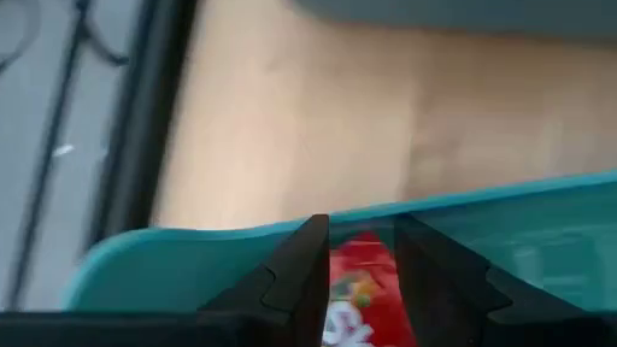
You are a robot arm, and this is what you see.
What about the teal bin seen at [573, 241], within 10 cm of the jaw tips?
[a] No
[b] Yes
b
